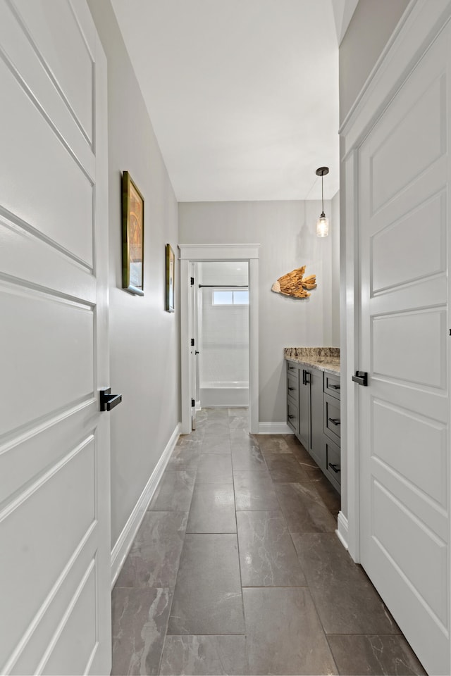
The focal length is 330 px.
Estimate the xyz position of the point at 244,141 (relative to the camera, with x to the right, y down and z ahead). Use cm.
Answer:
(15, -156, 264)

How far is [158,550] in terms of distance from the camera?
67.4 inches

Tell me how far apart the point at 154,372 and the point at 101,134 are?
5.50 feet

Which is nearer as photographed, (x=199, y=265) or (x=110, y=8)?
(x=110, y=8)

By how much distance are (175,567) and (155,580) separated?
0.38 ft

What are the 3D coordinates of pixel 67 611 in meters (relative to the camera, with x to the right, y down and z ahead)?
(-0.37, 0.63, 0.77)

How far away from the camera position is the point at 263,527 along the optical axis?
1.91 m

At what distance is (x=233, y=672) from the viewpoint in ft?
3.57

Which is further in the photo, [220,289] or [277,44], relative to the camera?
[220,289]

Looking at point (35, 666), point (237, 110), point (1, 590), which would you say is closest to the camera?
point (1, 590)

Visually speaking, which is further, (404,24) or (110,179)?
(110,179)

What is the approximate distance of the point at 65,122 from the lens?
2.56ft

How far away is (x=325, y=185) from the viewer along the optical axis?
11.1 ft

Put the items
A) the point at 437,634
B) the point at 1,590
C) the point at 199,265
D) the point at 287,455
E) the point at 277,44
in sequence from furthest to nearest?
the point at 199,265 > the point at 287,455 > the point at 277,44 > the point at 437,634 > the point at 1,590

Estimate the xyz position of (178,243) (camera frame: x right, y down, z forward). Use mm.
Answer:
(-522, -1048, 3713)

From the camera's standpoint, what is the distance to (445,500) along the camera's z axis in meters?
0.99

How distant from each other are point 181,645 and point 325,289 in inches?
131

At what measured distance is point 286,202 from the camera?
3.75 metres

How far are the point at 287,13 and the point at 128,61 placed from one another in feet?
2.81

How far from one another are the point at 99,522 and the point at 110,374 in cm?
64

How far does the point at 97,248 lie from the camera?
1001mm

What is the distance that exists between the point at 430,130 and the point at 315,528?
6.37 ft

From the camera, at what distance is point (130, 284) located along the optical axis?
1736mm
